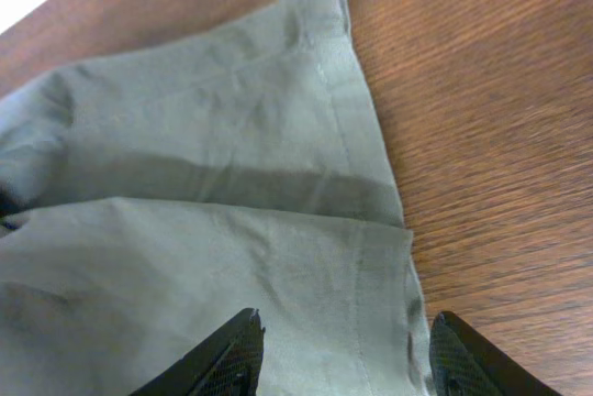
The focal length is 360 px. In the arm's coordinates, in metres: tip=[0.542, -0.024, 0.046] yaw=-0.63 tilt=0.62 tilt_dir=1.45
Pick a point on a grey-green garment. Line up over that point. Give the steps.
Grey-green garment: at (193, 168)
Spot straight below the gripper: (387, 297)
Offset right in the image ≈ -0.103 m
Offset up in the image ≈ 0.058 m
Image right, in the arm's axes = (cos(yaw), sin(yaw)) = (cos(-0.63), sin(-0.63)) = (0.808, -0.589)
Image up, in the arm's axes = (-sin(yaw), cos(yaw)) = (0.589, 0.808)
Move = offset right · image right + offset up · image up = -0.103 · (0.808, -0.589) + 0.058 · (0.589, 0.808) = (-0.049, 0.108) m
Goal = tip + move = (0.542, -0.024) + (-0.049, 0.108) = (0.493, 0.084) m
Distance to move = √((-0.049)² + 0.108²) = 0.119 m
Lined up before moving (within 0.02 m)? 0.119 ≥ 0.02, so no
